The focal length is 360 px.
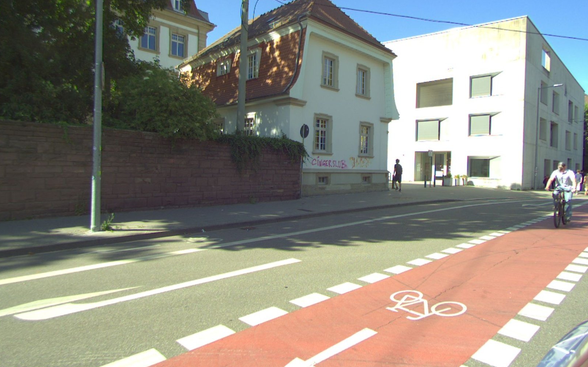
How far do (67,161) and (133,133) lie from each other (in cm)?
194

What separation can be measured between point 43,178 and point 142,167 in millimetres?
2592

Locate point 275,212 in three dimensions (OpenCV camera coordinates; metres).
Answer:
(-0.60, 0.88, 11.62)

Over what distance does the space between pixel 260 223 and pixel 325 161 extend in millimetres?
8809

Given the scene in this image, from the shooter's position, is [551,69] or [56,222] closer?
[56,222]

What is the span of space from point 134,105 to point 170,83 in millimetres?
1311

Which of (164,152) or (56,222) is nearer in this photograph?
(56,222)

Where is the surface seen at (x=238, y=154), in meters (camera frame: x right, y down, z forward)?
(-2.04, -1.03, 13.09)

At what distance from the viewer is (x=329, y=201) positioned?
49.9 ft

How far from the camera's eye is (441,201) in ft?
59.9

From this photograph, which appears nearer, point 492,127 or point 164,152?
point 164,152

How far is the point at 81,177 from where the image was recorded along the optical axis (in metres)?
9.55

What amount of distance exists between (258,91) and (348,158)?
5.92 meters

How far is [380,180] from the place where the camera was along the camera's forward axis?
2197 cm

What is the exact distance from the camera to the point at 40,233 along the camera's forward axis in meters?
7.34

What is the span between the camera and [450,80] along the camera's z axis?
35.8 m

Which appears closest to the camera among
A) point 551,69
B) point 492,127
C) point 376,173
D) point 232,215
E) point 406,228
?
point 406,228

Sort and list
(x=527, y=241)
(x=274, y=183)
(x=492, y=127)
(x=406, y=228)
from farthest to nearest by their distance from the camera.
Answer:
(x=492, y=127)
(x=274, y=183)
(x=406, y=228)
(x=527, y=241)

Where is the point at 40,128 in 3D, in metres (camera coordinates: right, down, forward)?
(-6.40, -1.32, 8.78)

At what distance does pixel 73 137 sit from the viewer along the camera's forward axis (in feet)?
30.6

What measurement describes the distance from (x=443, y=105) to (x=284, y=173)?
987 inches

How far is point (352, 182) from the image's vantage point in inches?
783

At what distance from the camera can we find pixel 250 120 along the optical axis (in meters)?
18.8
